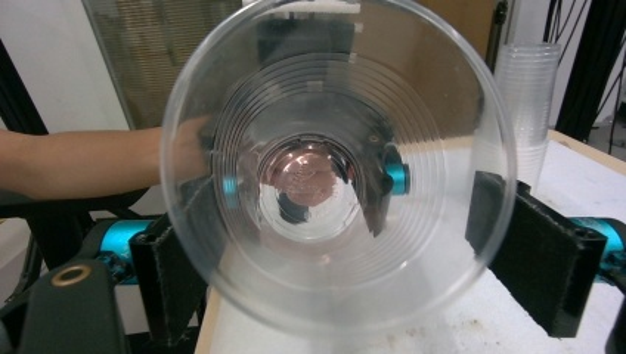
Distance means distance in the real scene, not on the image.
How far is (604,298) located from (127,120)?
287.2 centimetres

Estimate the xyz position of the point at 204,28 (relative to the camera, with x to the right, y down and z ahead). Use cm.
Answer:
(-78.0, -106.7, 230.3)

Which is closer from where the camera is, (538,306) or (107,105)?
(538,306)

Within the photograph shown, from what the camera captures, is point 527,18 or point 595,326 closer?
point 595,326

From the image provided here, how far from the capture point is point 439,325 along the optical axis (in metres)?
0.25

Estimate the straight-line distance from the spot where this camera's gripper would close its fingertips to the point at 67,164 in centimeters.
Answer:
37.8

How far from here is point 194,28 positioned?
229.7 centimetres

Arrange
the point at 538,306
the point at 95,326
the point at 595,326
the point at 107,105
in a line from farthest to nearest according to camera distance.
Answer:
1. the point at 107,105
2. the point at 595,326
3. the point at 538,306
4. the point at 95,326

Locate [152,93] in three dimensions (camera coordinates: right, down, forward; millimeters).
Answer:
(-1236, -641, 2470)

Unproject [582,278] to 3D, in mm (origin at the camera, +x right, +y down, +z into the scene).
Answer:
(54, 20, 63)

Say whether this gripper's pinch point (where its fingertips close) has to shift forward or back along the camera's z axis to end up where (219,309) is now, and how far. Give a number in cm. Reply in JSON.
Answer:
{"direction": "forward", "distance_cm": 17.4}

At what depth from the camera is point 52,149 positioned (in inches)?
14.13

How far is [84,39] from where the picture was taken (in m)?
2.23

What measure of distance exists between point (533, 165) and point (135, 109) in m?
2.76

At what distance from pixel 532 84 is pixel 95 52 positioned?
2767 mm

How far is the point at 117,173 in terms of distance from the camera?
1.202ft

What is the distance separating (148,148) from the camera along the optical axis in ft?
1.19

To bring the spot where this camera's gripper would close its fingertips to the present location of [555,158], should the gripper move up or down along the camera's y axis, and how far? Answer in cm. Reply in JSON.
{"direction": "up", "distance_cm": 3.3}

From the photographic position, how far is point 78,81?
2337 mm

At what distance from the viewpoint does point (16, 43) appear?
215.2cm

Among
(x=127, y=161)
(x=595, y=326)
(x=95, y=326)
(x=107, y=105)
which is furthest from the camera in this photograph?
(x=107, y=105)

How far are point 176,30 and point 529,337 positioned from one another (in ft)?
8.60

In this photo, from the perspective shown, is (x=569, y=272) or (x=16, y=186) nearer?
(x=569, y=272)

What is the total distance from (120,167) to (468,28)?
6.174 ft

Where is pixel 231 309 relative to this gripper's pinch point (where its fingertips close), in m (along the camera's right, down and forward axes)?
(-0.082, 0.112, 0.173)

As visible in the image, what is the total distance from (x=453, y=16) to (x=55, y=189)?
1855 mm

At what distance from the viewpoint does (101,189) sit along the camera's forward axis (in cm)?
37.6
